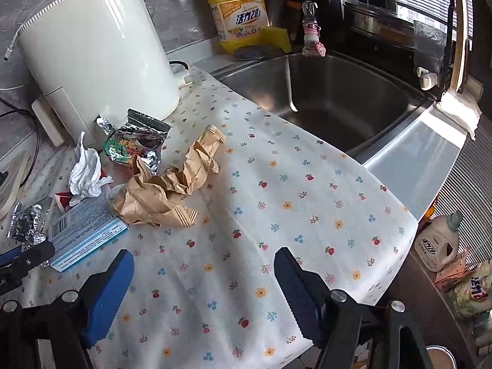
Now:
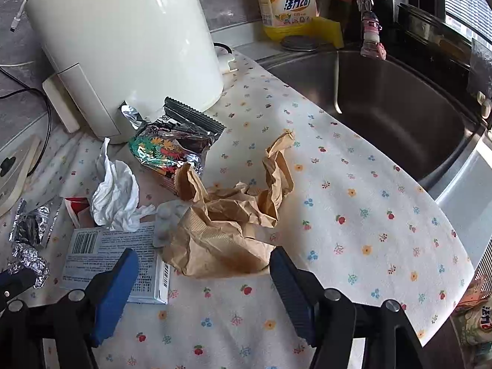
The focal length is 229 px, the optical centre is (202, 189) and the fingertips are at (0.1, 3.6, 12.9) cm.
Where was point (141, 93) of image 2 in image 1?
[112, 108]
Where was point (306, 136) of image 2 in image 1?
[239, 128]
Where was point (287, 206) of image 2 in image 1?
[218, 178]
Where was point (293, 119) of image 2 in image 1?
[231, 116]
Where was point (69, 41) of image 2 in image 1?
[54, 70]
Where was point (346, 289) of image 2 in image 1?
[269, 236]
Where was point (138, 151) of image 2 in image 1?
[110, 151]
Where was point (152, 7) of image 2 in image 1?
[117, 39]
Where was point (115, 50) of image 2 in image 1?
[90, 76]
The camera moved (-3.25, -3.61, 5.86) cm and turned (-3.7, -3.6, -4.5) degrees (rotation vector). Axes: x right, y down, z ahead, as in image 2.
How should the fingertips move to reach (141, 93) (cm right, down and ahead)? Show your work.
Match in image 1: (112, 108)
Lens distortion: too large to triangulate
Depth ~ 23.8 cm
Right of the camera ~ -6.9 cm
Down from the camera ~ -11.0 cm
From the fingertips = (right, down, depth) - fingertips = (-6.9, -11.0, 23.8) - (0.1, 3.6, 12.9) = (-7.0, -14.6, 10.9) cm
Is that point where the fingertips would close? no
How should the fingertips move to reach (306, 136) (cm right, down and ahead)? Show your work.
Match in image 1: (239, 128)
Lens distortion: too large to triangulate
Depth ~ 20.4 cm
Right of the camera ~ 10.2 cm
Down from the camera ~ -5.2 cm
From the fingertips = (right, down, depth) - fingertips = (10.2, -5.2, 20.4) - (0.1, 3.6, 12.9) = (10.1, -8.8, 7.5) cm
Is that point where the fingertips would close? no
